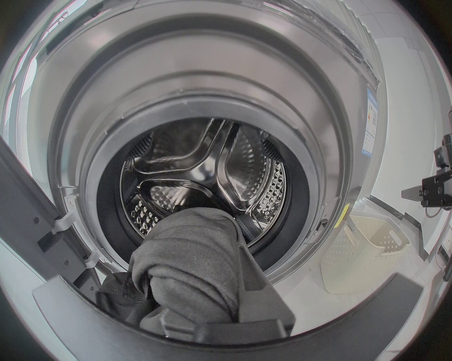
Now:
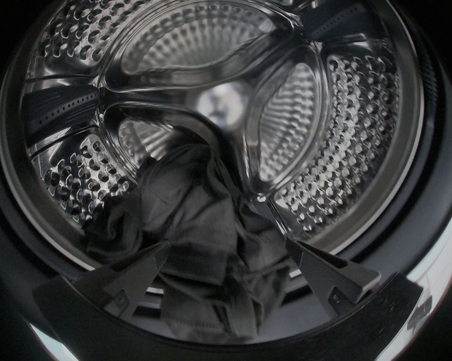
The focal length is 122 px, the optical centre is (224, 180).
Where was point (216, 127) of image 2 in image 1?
[204, 183]
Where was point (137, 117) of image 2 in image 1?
[160, 184]
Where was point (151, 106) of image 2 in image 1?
[167, 179]
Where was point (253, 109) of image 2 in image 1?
[221, 168]
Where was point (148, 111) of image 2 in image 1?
[167, 182]
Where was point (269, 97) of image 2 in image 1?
[228, 157]
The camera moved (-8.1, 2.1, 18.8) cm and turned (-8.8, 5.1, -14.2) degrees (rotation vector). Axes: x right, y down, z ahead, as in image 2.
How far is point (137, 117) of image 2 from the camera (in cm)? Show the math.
Same point in image 1: (160, 184)
Lens distortion: too large to triangulate
Depth ≈ 18.8 cm
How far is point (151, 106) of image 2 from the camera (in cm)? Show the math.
Same point in image 1: (167, 179)
Lens distortion: too large to triangulate
Depth ≈ 17.7 cm
